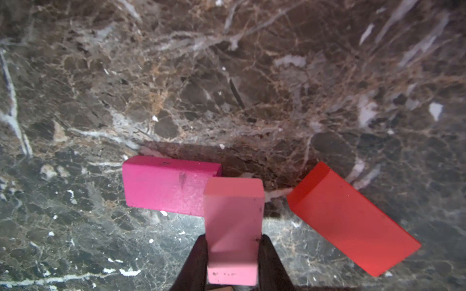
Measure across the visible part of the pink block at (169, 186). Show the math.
Physical size: about 3.1 cm
Edges: (167, 211), (173, 159)
Apparent size = sqrt((173 - 167)^2 + (211 - 159)^2) = 52 px
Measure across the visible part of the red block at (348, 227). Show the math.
Physical size: about 3.0 cm
Edges: (334, 245), (370, 201)
Apparent size = sqrt((370 - 334)^2 + (245 - 201)^2) = 57 px
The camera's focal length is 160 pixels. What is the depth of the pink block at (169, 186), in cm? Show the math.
Distance from the camera = focal length * physical size / apparent size = 160 * 3.1 / 52 = 9.5 cm
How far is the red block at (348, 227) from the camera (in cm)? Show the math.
Distance from the camera = focal length * physical size / apparent size = 160 * 3.0 / 57 = 8.4 cm
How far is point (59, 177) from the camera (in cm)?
13.0
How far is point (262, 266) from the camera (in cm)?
7.6
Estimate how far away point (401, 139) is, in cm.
8.6
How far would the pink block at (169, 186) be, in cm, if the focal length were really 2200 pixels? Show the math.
Distance from the camera = focal length * physical size / apparent size = 2200 * 3.1 / 52 = 131.2 cm
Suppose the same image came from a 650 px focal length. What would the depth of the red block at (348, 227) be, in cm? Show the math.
Distance from the camera = focal length * physical size / apparent size = 650 * 3.0 / 57 = 34.2 cm
